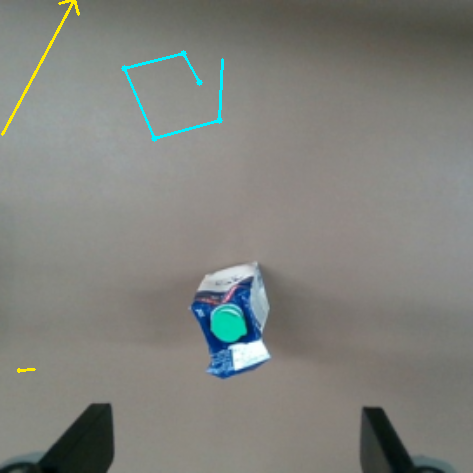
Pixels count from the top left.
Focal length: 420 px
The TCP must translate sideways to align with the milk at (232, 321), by 0.8 in left.
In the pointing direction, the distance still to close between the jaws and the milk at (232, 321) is 8.8 in.
